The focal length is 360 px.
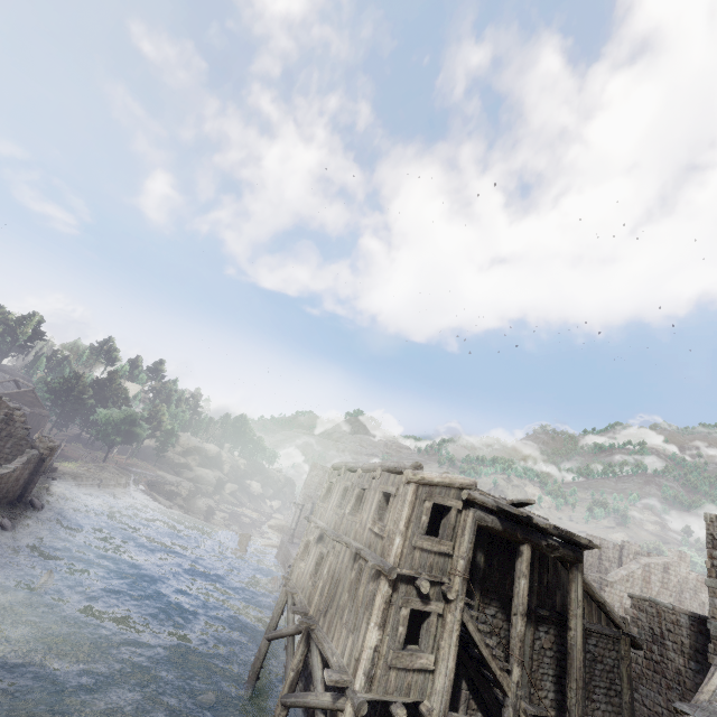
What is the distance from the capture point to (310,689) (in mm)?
15133

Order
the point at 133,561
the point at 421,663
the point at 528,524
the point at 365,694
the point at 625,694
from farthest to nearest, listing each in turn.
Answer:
the point at 133,561 → the point at 625,694 → the point at 528,524 → the point at 421,663 → the point at 365,694

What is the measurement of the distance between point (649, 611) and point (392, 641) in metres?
19.2

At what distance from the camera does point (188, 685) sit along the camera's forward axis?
50.1 feet

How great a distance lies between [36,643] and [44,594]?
5.17 meters

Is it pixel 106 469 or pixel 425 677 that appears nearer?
pixel 425 677

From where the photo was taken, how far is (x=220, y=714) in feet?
46.1

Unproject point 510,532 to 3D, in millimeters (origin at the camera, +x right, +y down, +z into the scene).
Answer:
(4793, 5501, 11320)

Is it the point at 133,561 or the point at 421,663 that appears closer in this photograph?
the point at 421,663

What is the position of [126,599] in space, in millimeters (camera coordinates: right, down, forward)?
(-13759, 14290, 21219)

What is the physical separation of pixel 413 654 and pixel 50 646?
1569 centimetres

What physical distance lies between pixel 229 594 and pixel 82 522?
51.4 feet

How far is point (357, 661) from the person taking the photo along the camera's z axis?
30.6 feet

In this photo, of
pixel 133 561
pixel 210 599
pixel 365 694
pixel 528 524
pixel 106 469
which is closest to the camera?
pixel 365 694

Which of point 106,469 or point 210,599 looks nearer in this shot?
point 210,599

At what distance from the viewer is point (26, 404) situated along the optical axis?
52.6 m

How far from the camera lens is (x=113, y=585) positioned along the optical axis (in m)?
22.6

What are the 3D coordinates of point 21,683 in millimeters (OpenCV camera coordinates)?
(-11606, 11220, 12359)

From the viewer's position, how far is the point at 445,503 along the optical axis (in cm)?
1102

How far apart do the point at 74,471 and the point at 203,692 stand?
45.6 metres

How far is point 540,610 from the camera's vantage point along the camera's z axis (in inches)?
517

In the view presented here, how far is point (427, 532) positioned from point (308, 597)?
5719 millimetres

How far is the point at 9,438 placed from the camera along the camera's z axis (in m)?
29.0
